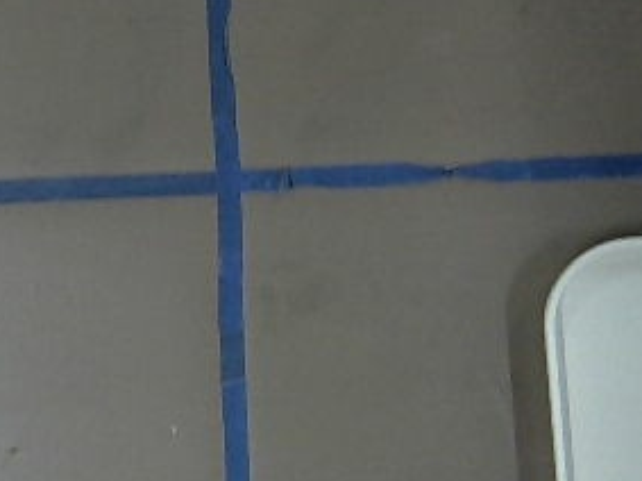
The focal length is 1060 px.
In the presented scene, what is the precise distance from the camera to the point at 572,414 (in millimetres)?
455

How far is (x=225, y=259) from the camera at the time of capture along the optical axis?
0.44 m

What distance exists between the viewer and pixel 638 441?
459mm

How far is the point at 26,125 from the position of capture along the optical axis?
0.42m

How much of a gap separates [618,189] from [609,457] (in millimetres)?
112

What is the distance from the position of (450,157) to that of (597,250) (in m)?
0.07

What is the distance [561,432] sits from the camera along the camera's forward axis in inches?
17.67

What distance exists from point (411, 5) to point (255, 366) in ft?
0.53

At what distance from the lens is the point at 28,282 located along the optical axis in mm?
429

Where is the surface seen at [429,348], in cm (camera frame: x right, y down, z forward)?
(4.5, 4.5, 44.9)

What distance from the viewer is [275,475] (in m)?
0.45

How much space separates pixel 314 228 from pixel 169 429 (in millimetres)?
104

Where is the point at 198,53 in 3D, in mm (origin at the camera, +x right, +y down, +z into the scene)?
(-50, -77, 432)

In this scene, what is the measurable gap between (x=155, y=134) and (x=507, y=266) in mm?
156

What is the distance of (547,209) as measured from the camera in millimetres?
452

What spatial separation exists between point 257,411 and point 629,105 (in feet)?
0.66

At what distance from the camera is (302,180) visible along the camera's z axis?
440 mm

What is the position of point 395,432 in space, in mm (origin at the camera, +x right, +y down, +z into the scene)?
(31, 81, 450)
